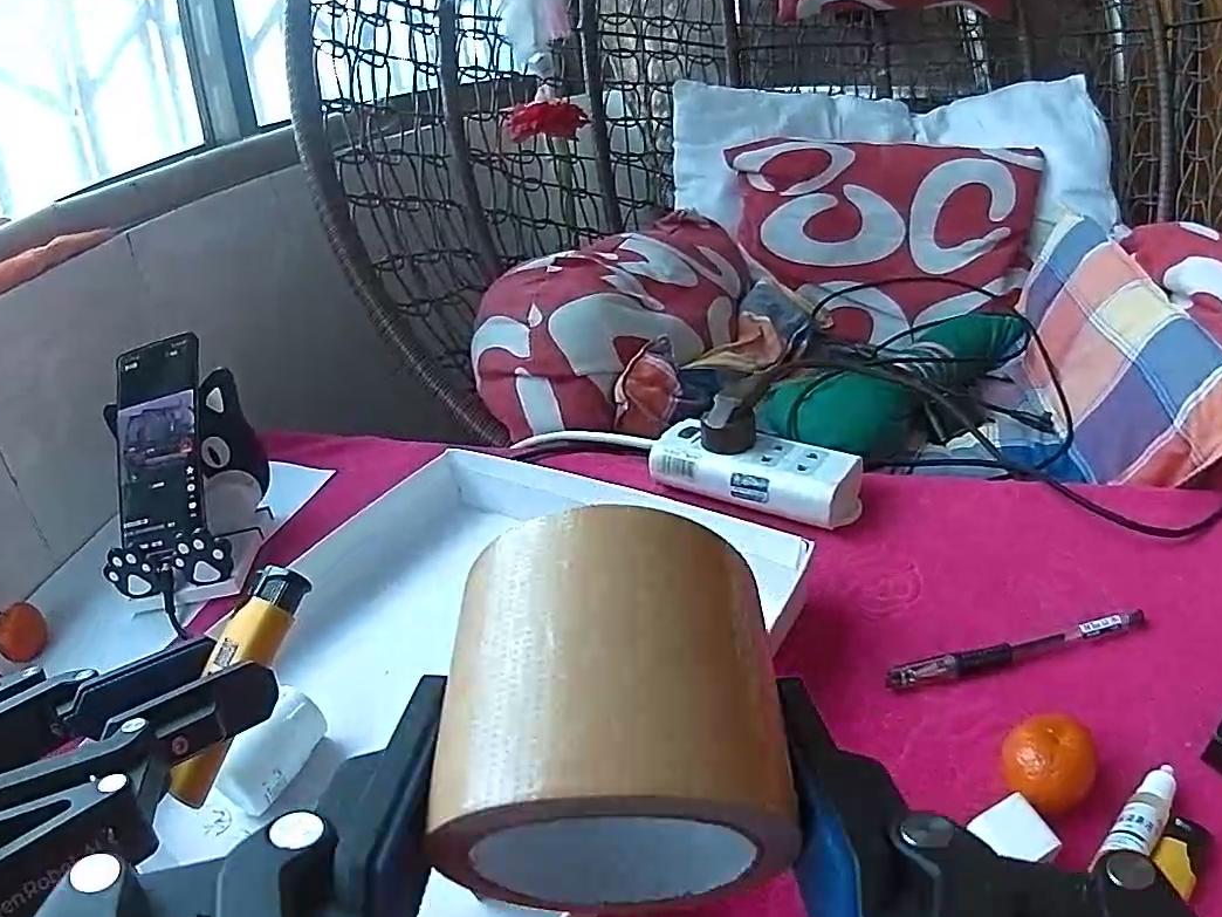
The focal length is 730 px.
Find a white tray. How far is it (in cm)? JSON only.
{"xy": [380, 611], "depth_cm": 39.9}
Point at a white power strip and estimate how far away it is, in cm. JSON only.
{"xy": [796, 479], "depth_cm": 40.0}
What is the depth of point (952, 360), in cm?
58.1
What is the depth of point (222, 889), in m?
0.060
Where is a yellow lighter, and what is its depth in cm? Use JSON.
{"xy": [256, 628], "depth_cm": 19.4}
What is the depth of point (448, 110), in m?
0.666
